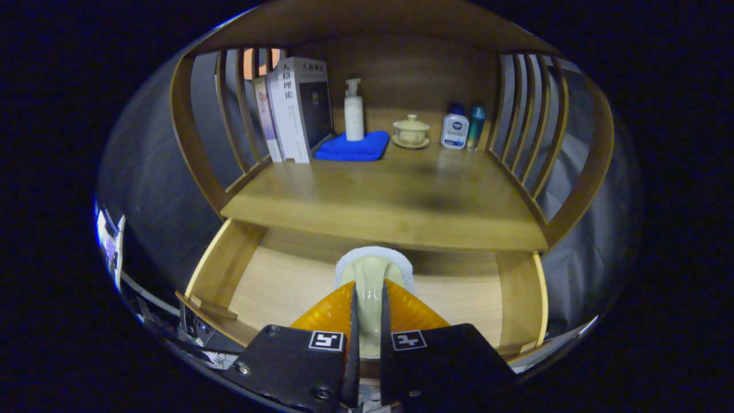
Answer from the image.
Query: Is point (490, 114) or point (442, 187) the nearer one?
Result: point (442, 187)
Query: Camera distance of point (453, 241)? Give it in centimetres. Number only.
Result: 19.6
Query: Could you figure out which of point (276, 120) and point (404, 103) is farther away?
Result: point (404, 103)
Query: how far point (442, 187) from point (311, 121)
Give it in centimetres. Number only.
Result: 29.7
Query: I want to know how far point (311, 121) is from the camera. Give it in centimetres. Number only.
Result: 32.9
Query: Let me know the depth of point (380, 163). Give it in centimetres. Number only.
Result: 34.5
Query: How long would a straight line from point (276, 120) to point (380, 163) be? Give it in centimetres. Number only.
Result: 23.7
